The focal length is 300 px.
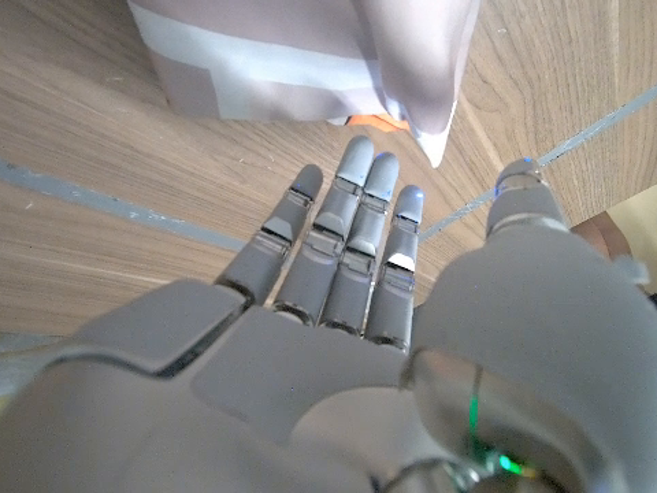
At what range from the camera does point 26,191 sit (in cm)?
24.4

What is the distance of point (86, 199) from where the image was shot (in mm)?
257

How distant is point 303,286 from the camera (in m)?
0.10

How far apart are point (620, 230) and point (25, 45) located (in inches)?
62.91

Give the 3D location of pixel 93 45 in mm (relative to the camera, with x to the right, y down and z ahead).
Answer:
(-120, -96, 178)

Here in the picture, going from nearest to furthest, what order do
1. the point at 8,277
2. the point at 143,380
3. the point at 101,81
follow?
the point at 143,380
the point at 101,81
the point at 8,277

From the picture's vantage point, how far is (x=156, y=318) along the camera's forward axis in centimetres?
6.8

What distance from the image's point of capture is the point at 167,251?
32.4 cm

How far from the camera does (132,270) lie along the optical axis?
0.34 meters

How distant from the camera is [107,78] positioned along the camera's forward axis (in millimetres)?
191

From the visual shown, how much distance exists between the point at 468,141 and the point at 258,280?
0.817 feet

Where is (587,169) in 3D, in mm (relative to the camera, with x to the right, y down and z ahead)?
(308, -85, 328)

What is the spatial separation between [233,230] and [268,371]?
268mm

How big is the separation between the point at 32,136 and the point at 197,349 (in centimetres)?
22.7

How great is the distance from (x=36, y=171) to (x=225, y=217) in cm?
12.1

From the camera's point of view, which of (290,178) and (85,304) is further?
(85,304)

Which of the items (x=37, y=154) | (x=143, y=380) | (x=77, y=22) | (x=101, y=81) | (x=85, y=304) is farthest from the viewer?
(x=85, y=304)

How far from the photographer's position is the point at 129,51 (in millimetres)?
181

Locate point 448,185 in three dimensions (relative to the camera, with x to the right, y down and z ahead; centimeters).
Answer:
(12.9, -6.0, 31.2)

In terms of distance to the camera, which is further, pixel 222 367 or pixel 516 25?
pixel 516 25

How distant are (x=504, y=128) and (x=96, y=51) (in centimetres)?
29.1

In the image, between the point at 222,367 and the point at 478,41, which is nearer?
the point at 222,367

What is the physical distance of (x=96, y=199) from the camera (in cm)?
25.9
